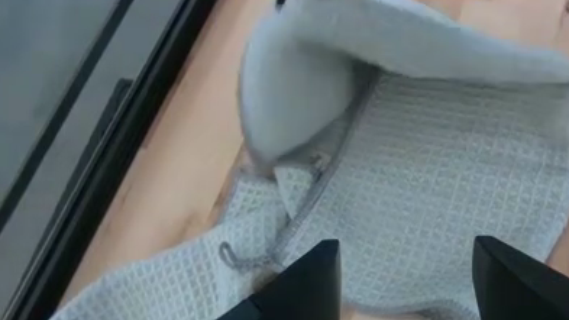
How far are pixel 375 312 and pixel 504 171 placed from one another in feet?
0.385

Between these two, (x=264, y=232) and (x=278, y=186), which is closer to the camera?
(x=264, y=232)

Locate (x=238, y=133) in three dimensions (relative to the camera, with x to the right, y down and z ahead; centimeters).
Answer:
(-3.4, -2.0, 37.7)

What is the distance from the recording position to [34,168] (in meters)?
1.866

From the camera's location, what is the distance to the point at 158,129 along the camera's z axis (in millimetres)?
415

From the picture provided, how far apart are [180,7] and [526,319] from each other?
1.377 ft

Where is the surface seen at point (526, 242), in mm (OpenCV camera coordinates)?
(139, 48, 251)

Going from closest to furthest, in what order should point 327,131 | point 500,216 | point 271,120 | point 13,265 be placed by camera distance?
point 500,216 → point 271,120 → point 327,131 → point 13,265

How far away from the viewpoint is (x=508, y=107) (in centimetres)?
28.8

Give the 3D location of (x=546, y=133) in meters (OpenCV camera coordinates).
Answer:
(0.163, -0.017, 0.271)

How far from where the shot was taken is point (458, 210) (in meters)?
0.277

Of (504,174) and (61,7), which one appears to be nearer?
(504,174)

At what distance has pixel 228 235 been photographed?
1.030ft

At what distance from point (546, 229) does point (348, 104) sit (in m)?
0.155

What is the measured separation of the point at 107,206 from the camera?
1.317 feet

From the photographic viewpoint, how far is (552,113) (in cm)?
27.4

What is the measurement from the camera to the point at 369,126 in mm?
327

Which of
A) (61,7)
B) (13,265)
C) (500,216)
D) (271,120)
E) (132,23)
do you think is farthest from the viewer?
(61,7)

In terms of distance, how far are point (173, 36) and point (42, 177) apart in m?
1.595

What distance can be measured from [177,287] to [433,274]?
17.0 cm

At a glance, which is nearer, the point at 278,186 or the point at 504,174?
the point at 504,174

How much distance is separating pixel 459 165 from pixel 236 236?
0.493ft

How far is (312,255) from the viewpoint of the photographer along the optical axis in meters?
0.095
